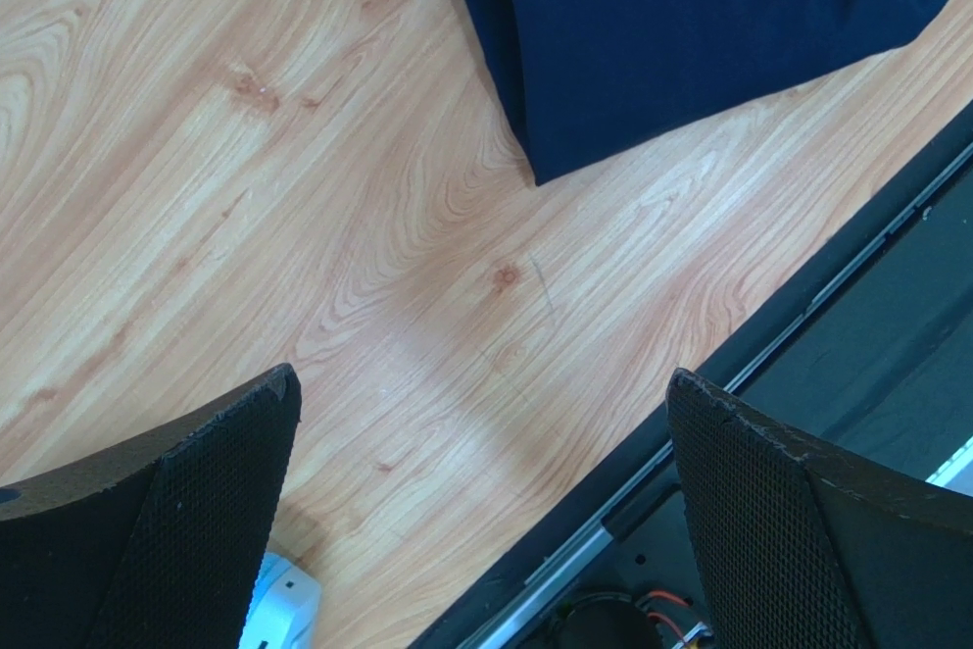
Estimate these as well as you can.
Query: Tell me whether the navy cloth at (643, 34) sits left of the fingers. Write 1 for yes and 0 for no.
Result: 0
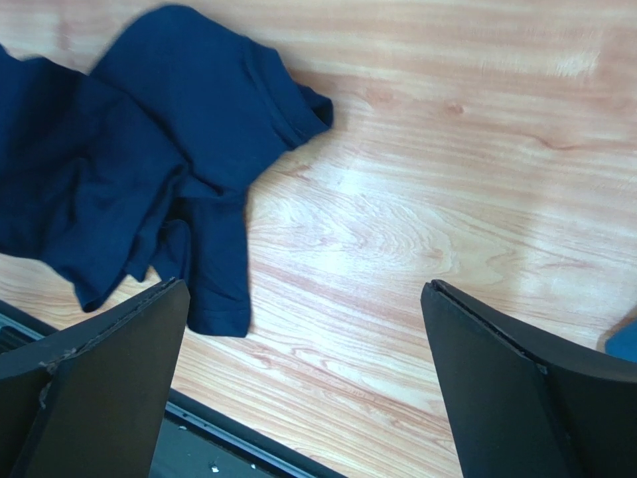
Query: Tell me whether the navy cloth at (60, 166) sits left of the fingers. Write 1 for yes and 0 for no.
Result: 1
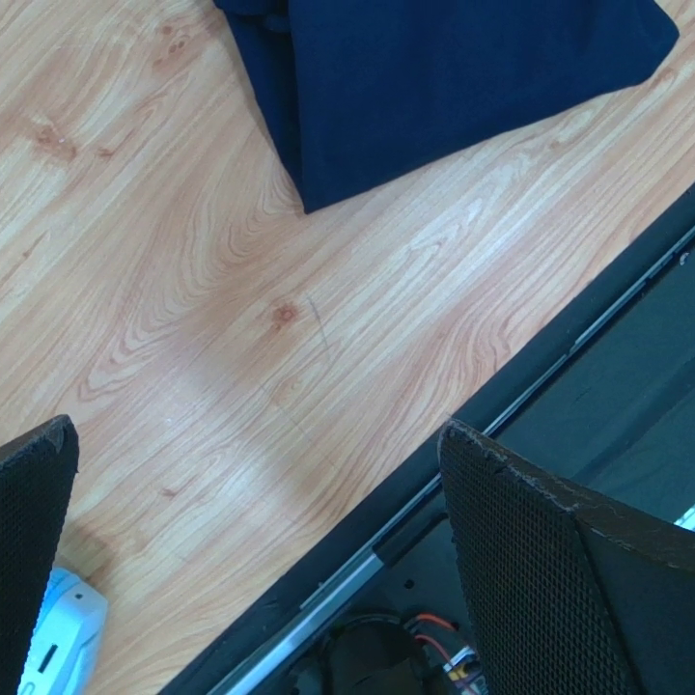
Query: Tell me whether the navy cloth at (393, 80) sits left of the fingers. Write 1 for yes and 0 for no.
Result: 0
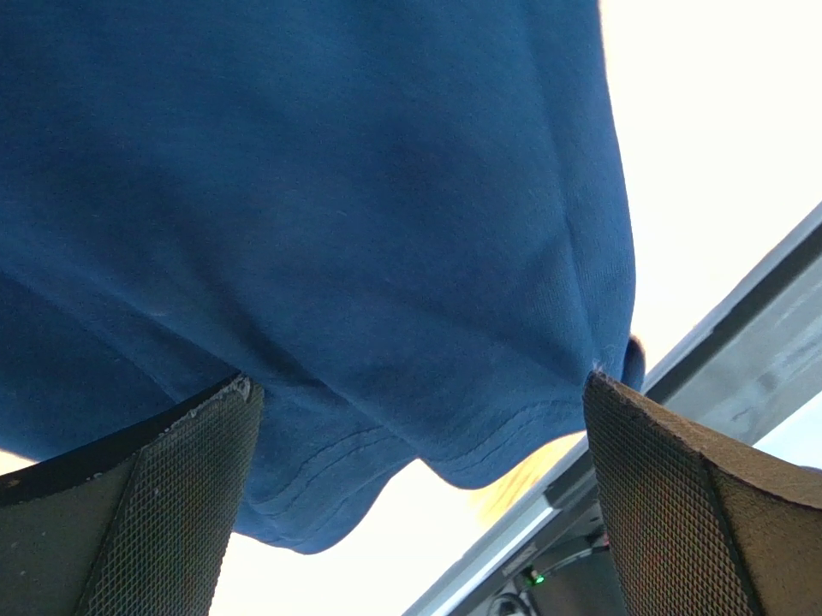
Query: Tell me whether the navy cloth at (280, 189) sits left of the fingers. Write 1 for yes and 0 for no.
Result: 1
